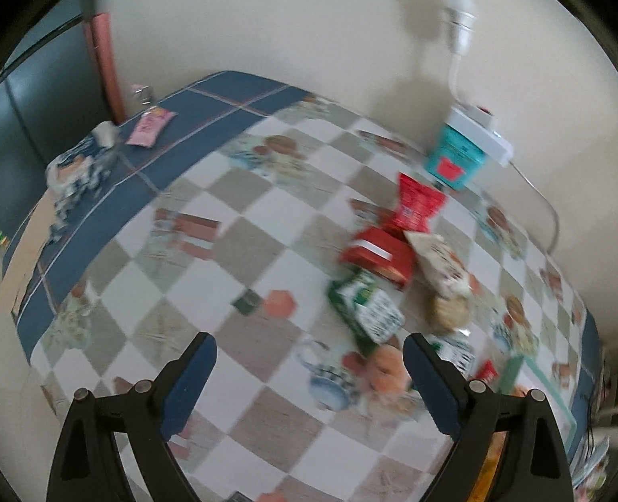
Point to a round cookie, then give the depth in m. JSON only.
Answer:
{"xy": [447, 311], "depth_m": 0.226}

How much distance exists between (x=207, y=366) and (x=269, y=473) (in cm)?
15.3

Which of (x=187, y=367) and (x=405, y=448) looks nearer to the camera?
(x=187, y=367)

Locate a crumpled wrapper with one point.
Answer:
(75, 173)

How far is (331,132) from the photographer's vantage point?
37.7cm

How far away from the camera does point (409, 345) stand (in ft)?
0.33

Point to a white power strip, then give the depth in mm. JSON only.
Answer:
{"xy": [481, 134], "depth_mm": 268}

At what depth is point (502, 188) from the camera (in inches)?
13.73

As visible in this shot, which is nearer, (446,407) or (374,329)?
(446,407)

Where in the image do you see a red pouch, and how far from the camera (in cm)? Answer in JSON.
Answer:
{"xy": [417, 200], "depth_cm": 25.4}

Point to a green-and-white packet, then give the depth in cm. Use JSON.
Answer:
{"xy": [365, 309], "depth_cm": 21.2}

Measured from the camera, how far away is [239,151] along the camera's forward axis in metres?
0.33

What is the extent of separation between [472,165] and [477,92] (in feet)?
0.43

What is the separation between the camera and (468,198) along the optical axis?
35.8 centimetres

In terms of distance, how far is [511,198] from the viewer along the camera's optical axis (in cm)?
34.5

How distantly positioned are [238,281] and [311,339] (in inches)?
3.58

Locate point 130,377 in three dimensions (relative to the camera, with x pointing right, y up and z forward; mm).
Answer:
(-175, -119, 168)

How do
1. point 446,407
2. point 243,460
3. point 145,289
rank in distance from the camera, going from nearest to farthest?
point 446,407
point 243,460
point 145,289

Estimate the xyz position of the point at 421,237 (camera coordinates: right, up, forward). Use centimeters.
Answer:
(12.5, 1.6, 25.4)

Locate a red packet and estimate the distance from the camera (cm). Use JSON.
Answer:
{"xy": [379, 254], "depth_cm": 24.0}

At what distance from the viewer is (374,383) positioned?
0.646ft

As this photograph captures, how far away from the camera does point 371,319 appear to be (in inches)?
8.21

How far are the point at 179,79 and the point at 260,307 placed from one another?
0.84 metres
